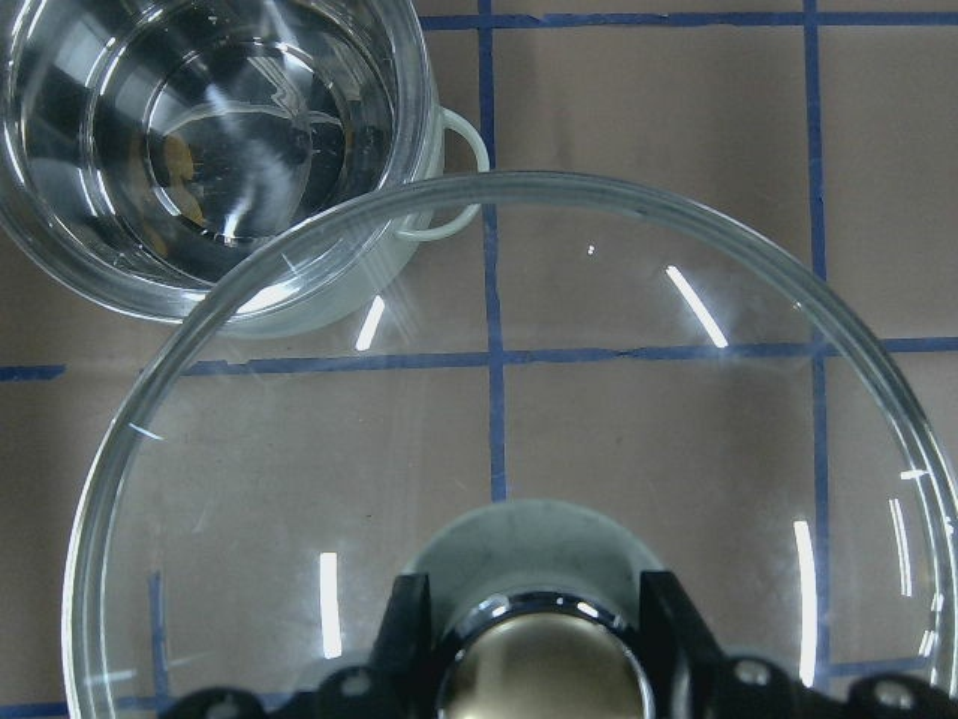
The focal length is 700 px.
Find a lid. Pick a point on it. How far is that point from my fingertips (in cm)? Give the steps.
Where the fingertips would meet: at (533, 610), depth ≈ 16.0 cm
Lid: at (609, 351), depth ≈ 50.6 cm
Ahead = object depth − fingertip depth = 50.6 − 16.0 = 34.6 cm
Right of the fingertips ≈ 8.1 cm
Down from the fingertips ≈ -6.4 cm
Distance = √(ahead² + right² + down²) = √(34.6² + 8.1² + (-6.4)²) = 36.1 cm
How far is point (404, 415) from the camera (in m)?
0.501
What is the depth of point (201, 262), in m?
0.443
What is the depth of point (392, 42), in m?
0.369
